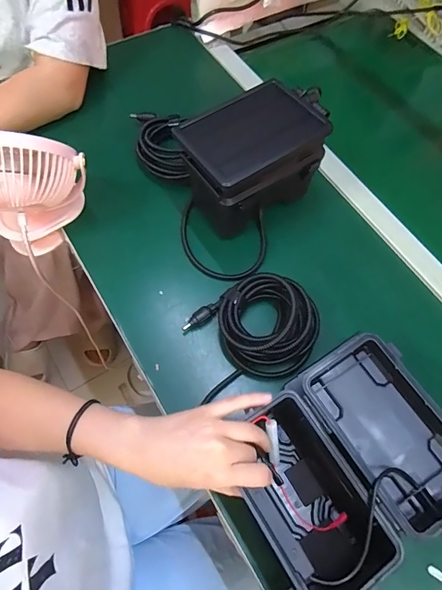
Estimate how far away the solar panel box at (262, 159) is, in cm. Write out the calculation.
Endpoints: (192, 195), (331, 123)
Real span ~ 21.7 cm
Apparent span = sqrt((331 - 192)**2 + (195 - 123)**2) = 157 px
Focal length ~ 370 px
Depth = focal length * real span / apparent span = 370 * 21.7 / 157 = 51.1 cm
